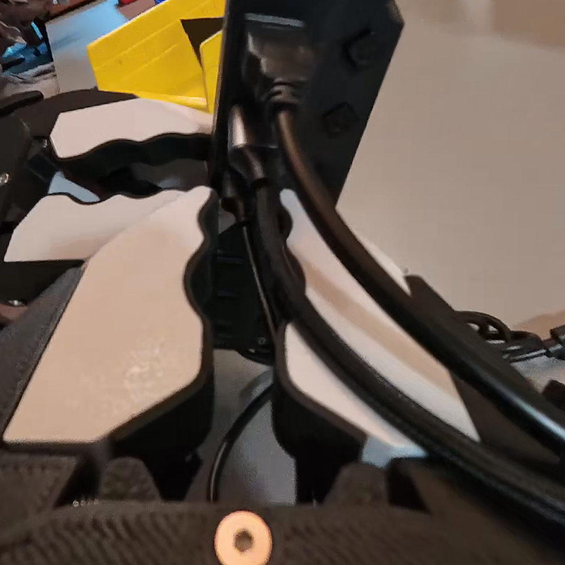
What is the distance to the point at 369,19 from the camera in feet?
0.366

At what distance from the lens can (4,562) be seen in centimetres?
5.1

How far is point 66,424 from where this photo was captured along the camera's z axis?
0.221ft

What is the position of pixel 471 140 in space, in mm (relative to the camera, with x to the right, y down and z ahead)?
(140, -110, 349)

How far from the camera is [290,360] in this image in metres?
0.080

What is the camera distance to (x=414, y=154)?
1.169 ft

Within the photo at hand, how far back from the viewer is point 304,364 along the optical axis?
3.13 inches

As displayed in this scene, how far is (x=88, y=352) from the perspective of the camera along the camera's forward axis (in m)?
0.077

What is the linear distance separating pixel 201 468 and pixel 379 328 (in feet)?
0.576

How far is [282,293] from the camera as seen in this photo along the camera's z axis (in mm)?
95

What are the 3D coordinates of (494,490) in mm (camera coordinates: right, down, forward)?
(27, 26, 67)

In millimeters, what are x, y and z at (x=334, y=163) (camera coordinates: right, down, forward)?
(16, -39, 145)

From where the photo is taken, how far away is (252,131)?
11.5 centimetres
